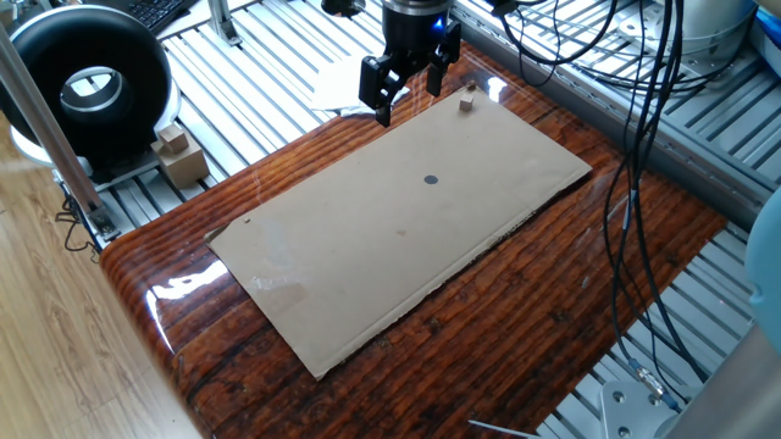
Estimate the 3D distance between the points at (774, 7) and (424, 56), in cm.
38.7
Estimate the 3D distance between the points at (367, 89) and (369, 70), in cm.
3.7
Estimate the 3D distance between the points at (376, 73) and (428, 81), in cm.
13.6
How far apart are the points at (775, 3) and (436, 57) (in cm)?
38.9
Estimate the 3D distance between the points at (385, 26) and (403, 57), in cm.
4.2
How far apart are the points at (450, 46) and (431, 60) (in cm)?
4.7
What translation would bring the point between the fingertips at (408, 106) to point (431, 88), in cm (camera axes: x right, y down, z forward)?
3.2, -2.8, 1.4
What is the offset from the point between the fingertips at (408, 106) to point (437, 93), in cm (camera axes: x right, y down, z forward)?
3.9, -2.0, 1.0
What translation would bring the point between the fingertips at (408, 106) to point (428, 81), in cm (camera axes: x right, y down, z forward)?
2.8, -3.6, 1.0
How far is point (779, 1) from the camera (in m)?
0.350
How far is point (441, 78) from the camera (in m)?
0.736
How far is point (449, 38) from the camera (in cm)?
69.6
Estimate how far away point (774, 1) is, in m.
0.353
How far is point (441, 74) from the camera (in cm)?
73.2
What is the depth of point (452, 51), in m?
0.716
